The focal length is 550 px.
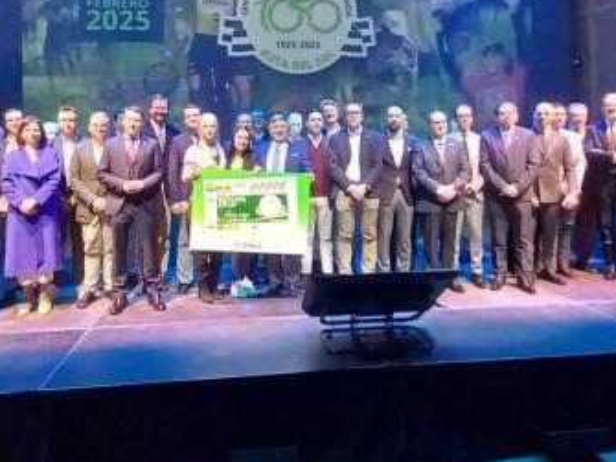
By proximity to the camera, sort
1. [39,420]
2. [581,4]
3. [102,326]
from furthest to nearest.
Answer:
[581,4], [102,326], [39,420]

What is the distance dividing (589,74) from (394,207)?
17.5 ft

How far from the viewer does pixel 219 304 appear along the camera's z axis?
5.04 metres

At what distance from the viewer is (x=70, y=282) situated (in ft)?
19.6

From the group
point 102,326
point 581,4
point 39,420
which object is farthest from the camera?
point 581,4

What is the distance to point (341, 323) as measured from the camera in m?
3.82

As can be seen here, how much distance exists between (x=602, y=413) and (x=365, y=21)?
243 inches

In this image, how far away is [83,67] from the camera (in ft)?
23.7

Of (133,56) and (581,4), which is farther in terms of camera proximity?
(581,4)

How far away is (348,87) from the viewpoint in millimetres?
8058

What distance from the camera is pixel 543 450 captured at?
3479mm

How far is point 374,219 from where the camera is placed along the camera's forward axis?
217 inches

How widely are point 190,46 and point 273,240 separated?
13.3 feet

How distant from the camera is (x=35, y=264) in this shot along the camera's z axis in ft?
15.3

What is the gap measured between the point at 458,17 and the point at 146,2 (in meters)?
4.70

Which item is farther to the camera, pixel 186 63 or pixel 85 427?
pixel 186 63

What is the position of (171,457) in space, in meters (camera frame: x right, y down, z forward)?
(-0.75, 1.19, 3.16)

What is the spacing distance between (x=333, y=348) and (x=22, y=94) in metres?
5.97

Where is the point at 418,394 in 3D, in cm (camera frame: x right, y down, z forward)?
(61, 89, 334)

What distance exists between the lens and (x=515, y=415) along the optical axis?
346 cm

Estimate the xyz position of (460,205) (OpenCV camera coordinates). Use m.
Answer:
(1.47, -0.29, 5.47)

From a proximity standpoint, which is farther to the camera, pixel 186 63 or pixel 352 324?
pixel 186 63

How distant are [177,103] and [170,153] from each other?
273 centimetres
